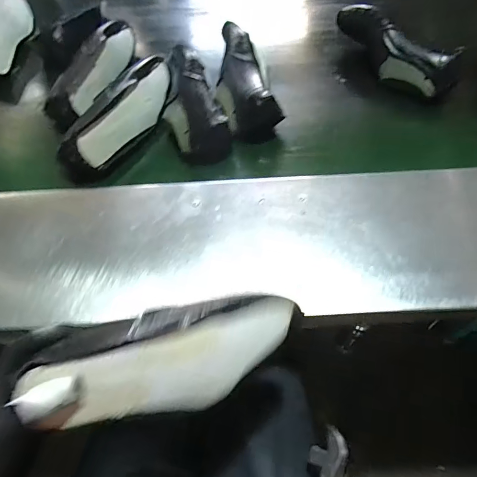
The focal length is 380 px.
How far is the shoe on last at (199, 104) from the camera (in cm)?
67.5
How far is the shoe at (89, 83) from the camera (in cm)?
75.8
